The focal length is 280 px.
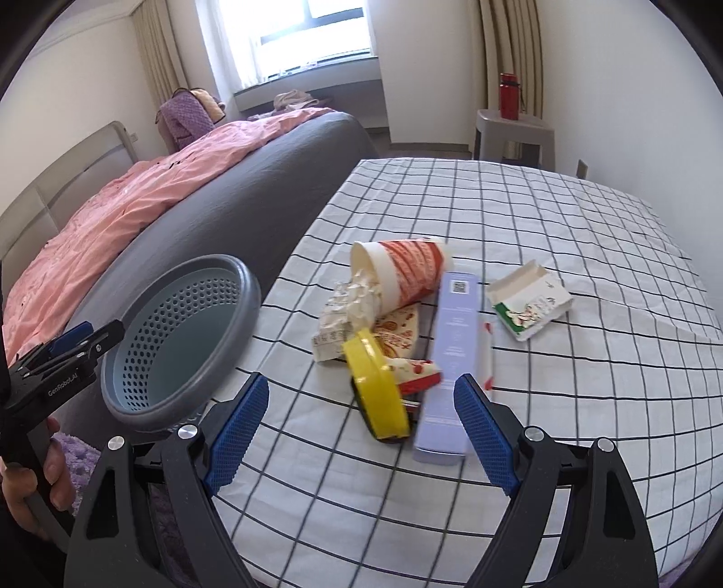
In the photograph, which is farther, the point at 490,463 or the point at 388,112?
the point at 388,112

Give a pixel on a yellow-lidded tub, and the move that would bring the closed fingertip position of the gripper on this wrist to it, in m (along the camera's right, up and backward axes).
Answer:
(377,389), offset (0.007, -0.010, -0.014)

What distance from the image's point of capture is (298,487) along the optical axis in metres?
0.168

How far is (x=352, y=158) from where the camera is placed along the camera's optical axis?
3.337 ft

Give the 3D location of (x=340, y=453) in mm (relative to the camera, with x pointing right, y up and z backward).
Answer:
(-16, -112, -184)

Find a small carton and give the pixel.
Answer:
[528, 303]

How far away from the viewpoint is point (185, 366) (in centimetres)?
42.0

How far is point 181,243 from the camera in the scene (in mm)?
439

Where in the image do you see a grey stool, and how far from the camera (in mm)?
[510,131], 722 mm

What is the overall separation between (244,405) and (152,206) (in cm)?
64.6

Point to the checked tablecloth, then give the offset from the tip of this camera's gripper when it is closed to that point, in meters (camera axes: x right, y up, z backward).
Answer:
(565, 226), offset (0.301, 0.150, -0.191)

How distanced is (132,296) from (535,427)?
0.533 meters

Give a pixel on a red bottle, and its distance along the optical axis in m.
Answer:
[508, 95], 0.685 m

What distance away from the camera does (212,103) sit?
54.73 inches

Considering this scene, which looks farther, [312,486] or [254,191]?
[254,191]

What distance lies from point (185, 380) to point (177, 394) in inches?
10.56

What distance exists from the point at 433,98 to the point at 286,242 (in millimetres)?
1584

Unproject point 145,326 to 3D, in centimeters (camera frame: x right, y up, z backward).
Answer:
(-35.3, -3.8, -34.9)

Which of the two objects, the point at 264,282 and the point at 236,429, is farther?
the point at 264,282

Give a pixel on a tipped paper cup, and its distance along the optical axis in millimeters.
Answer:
(402,272), 223 millimeters

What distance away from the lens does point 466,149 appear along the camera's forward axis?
1652 mm

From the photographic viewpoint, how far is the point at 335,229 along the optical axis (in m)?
0.373

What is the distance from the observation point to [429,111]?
1551 millimetres
